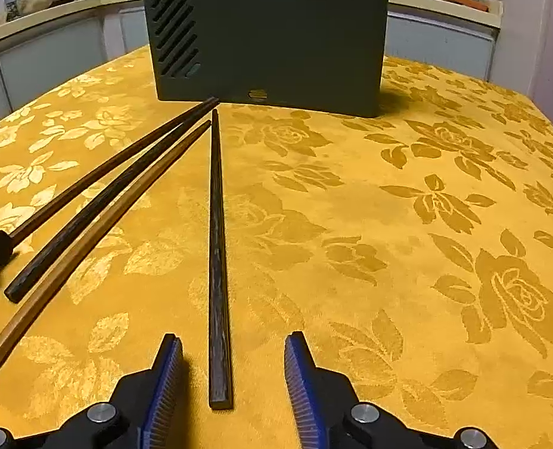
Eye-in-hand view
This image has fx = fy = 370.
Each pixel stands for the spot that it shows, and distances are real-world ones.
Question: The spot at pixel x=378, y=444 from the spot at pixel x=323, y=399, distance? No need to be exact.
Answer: Roughly 21 mm.

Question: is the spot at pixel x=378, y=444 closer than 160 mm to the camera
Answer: Yes.

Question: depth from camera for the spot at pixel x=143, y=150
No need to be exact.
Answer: Roughly 248 mm.

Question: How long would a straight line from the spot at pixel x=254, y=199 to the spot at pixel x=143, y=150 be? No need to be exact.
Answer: Roughly 103 mm.

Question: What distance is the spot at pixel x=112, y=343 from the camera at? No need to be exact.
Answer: Roughly 126 mm.

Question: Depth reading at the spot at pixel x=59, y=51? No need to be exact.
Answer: Roughly 850 mm.

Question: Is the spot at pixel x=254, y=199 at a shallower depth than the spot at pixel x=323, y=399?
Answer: No.

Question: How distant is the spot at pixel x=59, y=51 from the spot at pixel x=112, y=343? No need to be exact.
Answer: Roughly 1074 mm.

